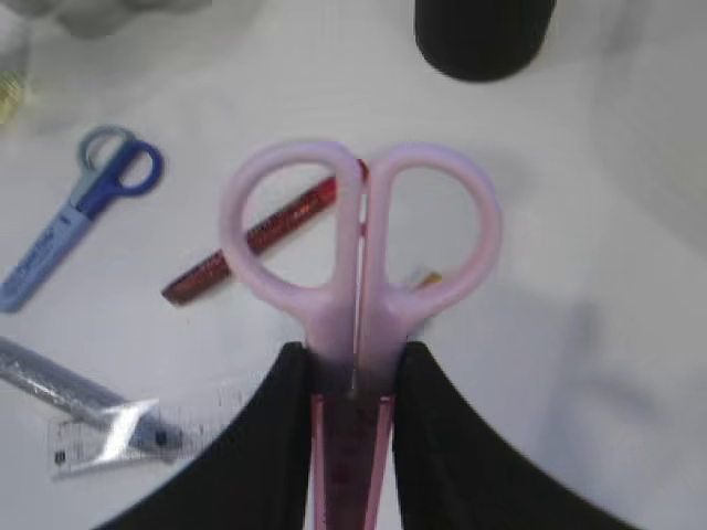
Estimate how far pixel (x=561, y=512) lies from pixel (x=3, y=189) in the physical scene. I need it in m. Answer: I'd say 0.371m.
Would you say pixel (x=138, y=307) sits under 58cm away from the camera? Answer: Yes.
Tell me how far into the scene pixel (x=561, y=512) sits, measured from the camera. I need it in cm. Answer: I'd estimate 6.2cm.
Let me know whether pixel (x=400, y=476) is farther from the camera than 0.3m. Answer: No.
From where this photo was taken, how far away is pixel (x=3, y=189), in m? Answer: 0.337m or so.
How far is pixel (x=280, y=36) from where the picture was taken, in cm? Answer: Maybe 35.3cm.
